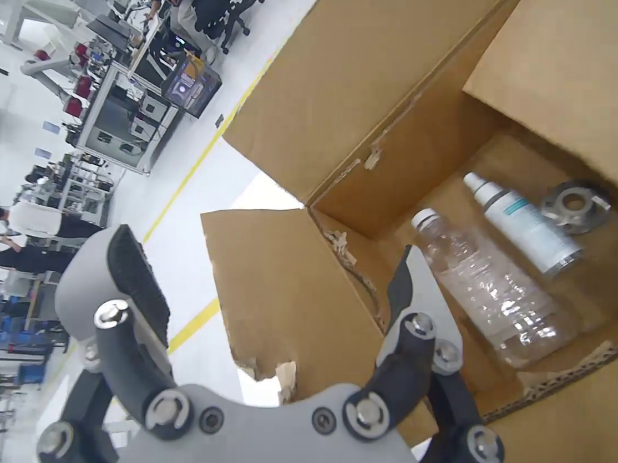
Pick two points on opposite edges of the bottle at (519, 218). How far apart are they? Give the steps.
True size ≈ 4.2 cm
Edge pixels: (505, 235), (532, 204)
Size in pixels = √((532 - 505)² + (235 - 204)²) = 41 px
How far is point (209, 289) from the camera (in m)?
1.817
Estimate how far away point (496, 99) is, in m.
0.231
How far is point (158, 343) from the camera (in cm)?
8.8
